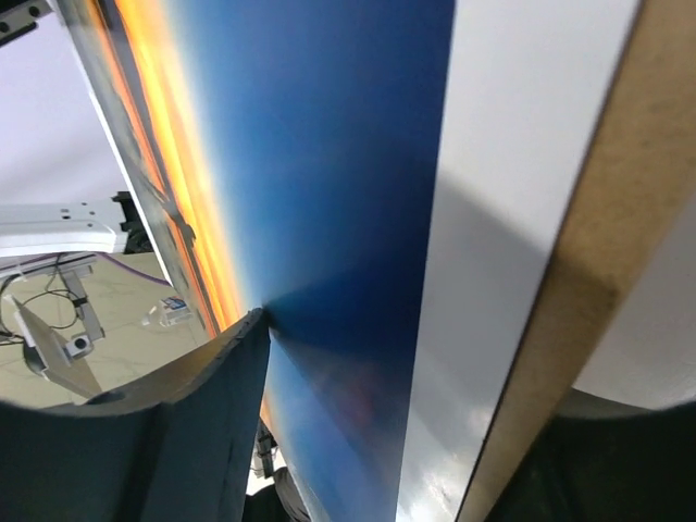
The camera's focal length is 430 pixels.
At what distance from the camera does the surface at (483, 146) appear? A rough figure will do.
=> about 5 cm
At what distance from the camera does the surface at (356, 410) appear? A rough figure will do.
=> about 12 cm
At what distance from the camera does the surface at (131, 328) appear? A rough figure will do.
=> about 305 cm
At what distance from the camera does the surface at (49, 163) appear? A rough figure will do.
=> about 79 cm
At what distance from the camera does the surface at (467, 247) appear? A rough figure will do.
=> about 6 cm
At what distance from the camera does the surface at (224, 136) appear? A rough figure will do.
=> about 11 cm
